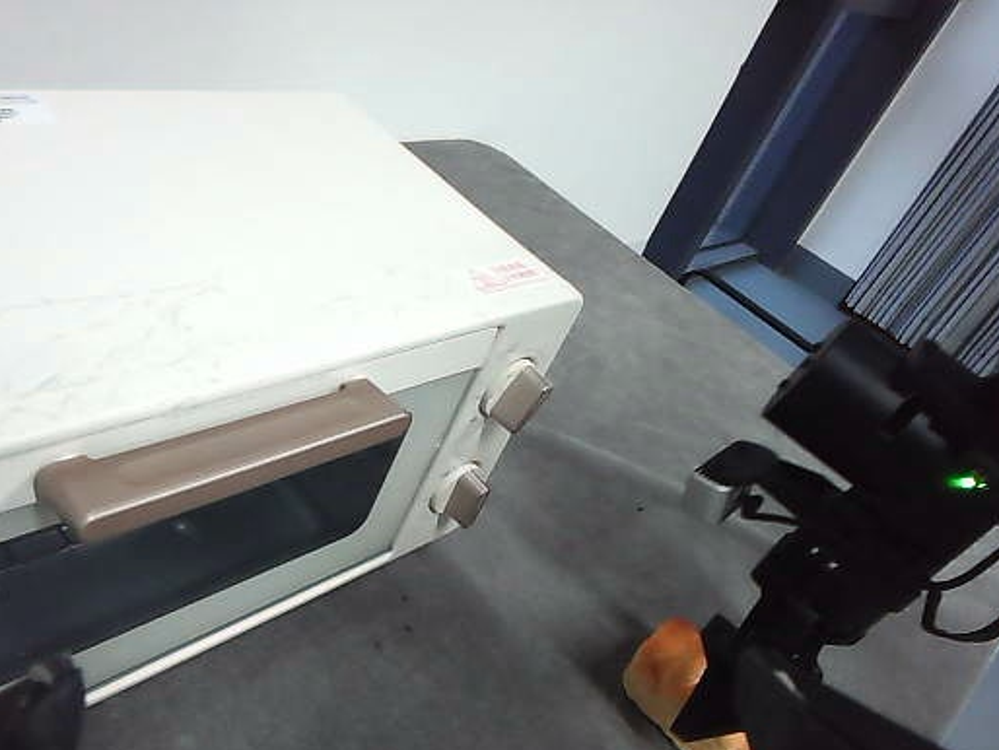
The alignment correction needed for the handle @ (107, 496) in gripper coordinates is 9.2 cm to the left and 2.9 cm down.
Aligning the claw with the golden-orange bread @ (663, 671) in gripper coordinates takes 14.4 cm to the right and 21.9 cm down.
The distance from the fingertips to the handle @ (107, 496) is 16.9 cm.
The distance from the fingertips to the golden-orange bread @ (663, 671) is 42.4 cm.
